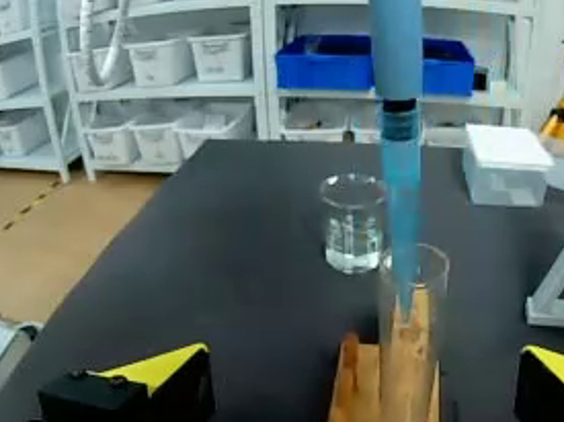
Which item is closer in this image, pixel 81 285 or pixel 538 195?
pixel 81 285

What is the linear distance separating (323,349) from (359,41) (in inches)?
80.09

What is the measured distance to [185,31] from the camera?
231.4cm

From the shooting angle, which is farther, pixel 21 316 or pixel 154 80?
pixel 154 80

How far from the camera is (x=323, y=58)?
1705 millimetres

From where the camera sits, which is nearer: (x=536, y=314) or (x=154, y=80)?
(x=536, y=314)

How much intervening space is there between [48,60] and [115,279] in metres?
2.538

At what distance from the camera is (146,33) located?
7.815ft

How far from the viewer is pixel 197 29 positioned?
7.525ft

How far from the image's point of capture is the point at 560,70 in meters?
1.906

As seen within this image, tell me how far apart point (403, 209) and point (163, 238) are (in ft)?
1.486

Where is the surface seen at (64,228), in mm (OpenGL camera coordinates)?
(-1137, -93, -2046)

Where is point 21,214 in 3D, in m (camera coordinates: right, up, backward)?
(-1.550, -0.027, -2.219)

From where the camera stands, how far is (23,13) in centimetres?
204.1

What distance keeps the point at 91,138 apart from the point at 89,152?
135 mm

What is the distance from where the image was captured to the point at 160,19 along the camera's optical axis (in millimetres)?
2318

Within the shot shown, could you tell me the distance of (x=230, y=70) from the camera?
78.00 inches
